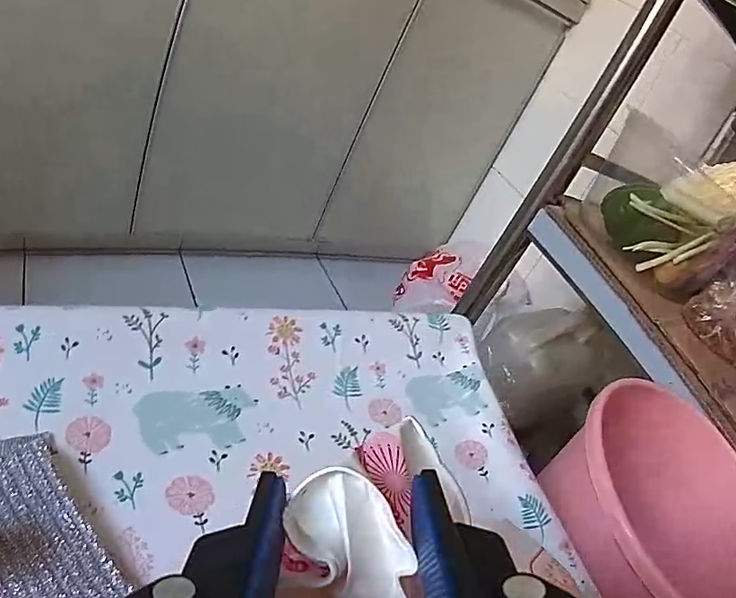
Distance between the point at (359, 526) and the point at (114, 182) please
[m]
0.931 metres

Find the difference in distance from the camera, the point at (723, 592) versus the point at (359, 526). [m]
0.230 metres

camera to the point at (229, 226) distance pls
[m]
1.080 metres

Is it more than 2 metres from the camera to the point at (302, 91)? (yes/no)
No

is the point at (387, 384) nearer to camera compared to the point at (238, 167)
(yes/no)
Yes

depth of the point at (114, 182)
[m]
0.887 metres

